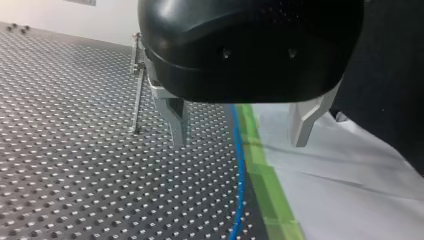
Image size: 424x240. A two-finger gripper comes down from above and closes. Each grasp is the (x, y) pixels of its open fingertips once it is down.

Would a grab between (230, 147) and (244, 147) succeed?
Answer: Yes

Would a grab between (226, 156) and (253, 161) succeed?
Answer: Yes

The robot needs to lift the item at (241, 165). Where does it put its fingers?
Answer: [[230, 145], [245, 149]]

